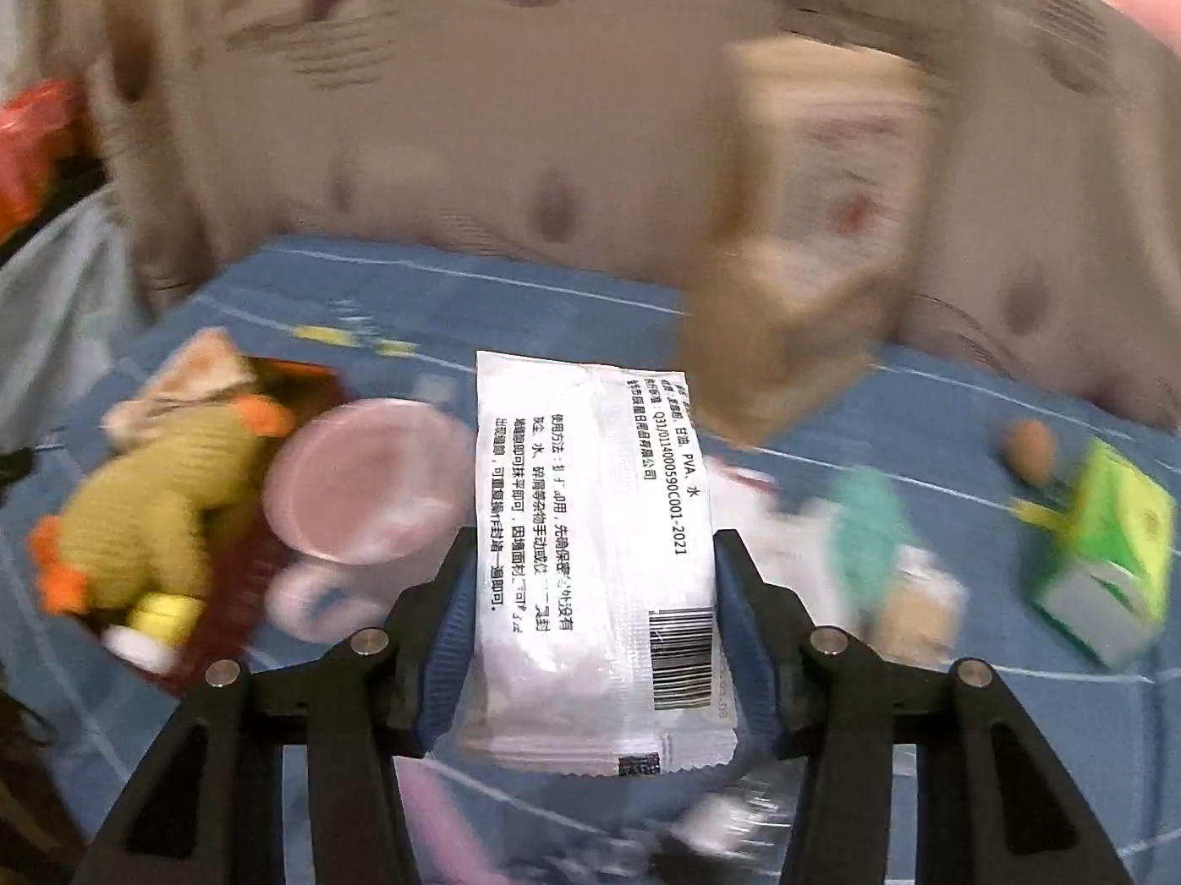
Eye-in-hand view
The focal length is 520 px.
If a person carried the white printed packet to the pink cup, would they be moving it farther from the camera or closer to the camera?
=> farther
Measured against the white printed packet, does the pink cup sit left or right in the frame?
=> left
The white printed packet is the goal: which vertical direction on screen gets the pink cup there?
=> down
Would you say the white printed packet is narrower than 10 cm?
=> yes
